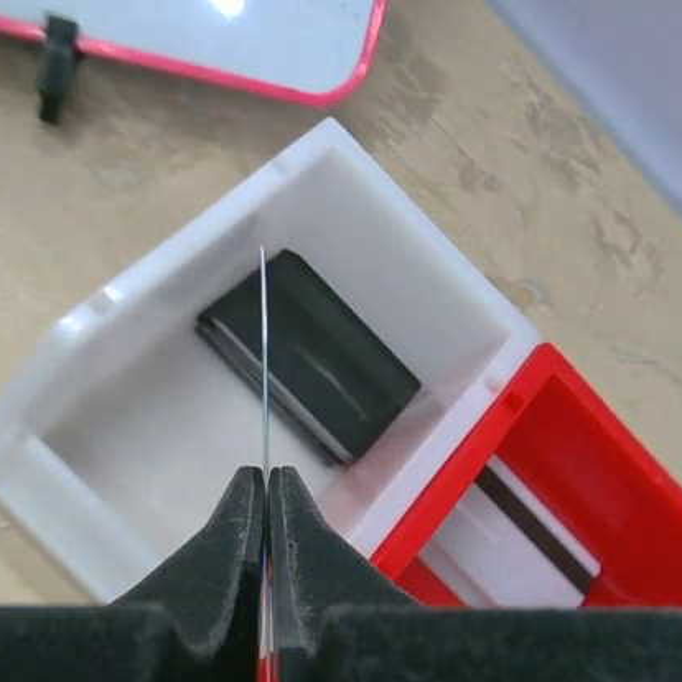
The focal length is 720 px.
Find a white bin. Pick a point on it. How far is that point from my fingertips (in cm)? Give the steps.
Where the fingertips would meet: pixel (266, 480), depth ≈ 15.0 cm
White bin: pixel (112, 440), depth ≈ 28.8 cm
Forward = object depth - fingertip depth = 28.8 - 15.0 = 13.8 cm
Right of the fingertips ≈ -6.3 cm
Down from the fingertips ≈ -0.2 cm
Total distance = √(forward² + right² + down²) = √(13.8² + (-6.3)² + (-0.2)²) = 15.2 cm
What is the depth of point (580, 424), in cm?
28.2
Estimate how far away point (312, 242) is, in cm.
31.5
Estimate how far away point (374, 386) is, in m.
0.32
